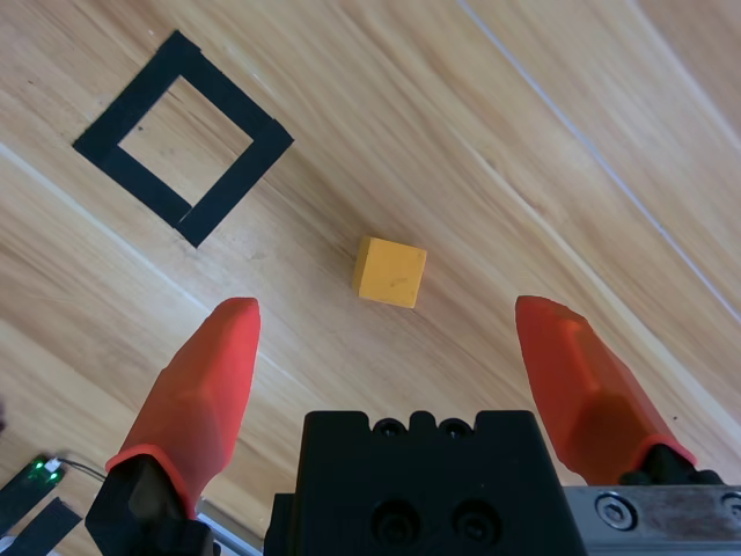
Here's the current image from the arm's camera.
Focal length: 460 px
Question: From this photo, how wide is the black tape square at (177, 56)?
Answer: Approximately 10.1 centimeters.

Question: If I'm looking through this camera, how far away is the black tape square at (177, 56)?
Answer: The black tape square at (177, 56) sits about 29.8 centimeters away.

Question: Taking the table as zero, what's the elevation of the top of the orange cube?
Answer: It reaches 3.9 centimeters.

